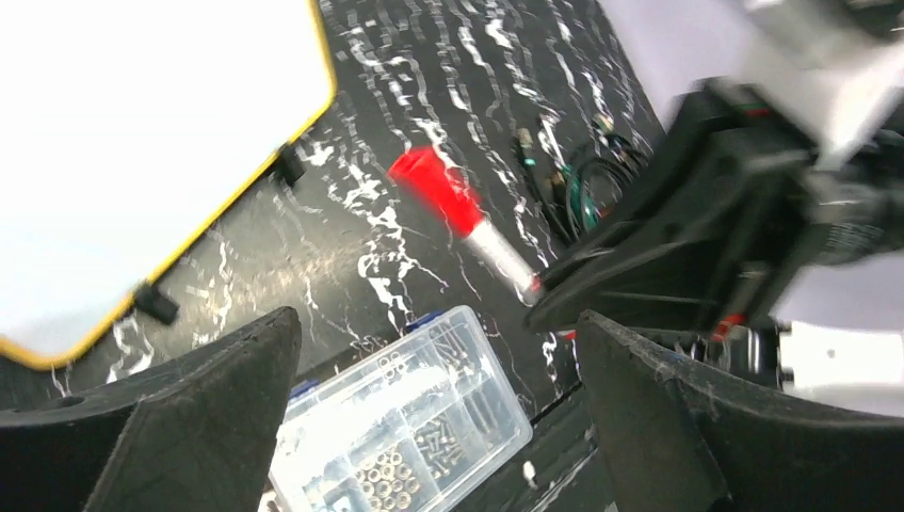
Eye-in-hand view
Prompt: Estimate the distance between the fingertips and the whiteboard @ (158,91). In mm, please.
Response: Distance from the claw tips to the whiteboard @ (158,91) is estimated at 238 millimeters.

